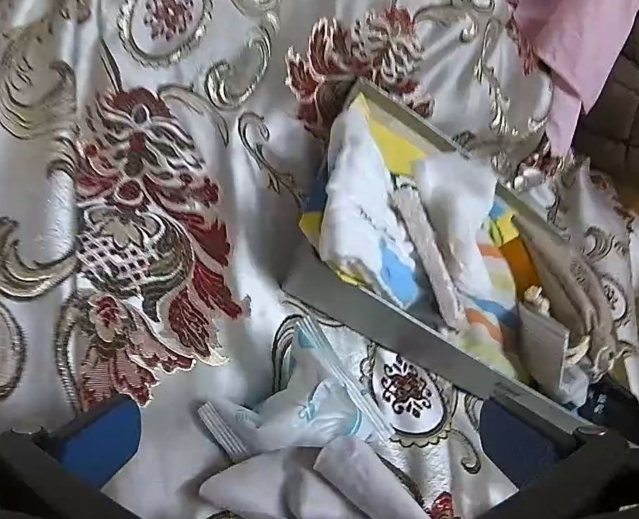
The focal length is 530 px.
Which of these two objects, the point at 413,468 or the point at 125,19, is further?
the point at 125,19

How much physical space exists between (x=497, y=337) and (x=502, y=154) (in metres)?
0.292

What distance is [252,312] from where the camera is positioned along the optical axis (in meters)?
0.285

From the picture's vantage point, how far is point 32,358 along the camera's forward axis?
167 millimetres

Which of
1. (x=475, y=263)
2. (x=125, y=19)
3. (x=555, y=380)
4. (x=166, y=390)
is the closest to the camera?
(x=166, y=390)

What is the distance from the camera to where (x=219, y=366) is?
0.793 feet

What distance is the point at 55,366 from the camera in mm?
170

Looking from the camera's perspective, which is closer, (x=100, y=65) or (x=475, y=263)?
(x=100, y=65)

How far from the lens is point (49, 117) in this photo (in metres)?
0.215

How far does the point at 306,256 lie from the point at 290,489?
13.5 centimetres

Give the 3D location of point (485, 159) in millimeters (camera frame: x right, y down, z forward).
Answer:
(184, -111, 559)

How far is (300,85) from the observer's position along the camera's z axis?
16.97 inches

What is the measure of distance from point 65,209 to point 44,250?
0.021m

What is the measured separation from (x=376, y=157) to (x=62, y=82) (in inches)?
7.31

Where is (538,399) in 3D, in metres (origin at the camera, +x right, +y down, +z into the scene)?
(0.153, 0.096, 0.335)

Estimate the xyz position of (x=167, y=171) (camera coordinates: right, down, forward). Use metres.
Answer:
(-0.082, -0.048, 0.274)

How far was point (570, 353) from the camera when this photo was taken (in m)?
0.338

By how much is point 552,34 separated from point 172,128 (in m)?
0.592

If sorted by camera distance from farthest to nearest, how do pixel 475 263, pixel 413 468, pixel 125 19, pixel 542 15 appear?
pixel 542 15 > pixel 475 263 > pixel 125 19 > pixel 413 468

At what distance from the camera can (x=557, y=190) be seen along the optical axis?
67.7cm

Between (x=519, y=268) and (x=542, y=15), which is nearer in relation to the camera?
(x=519, y=268)

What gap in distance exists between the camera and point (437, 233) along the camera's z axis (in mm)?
332

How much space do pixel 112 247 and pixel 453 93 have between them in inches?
15.44
